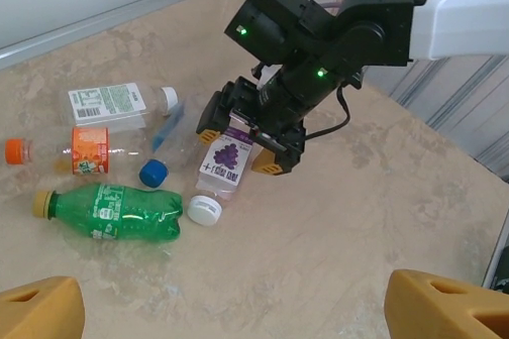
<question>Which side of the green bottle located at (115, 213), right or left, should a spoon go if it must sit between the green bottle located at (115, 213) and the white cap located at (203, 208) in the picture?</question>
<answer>Right.</answer>
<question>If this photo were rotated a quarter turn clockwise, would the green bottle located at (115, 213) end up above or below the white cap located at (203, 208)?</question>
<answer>Above.</answer>
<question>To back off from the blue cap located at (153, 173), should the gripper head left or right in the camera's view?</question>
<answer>Right.</answer>
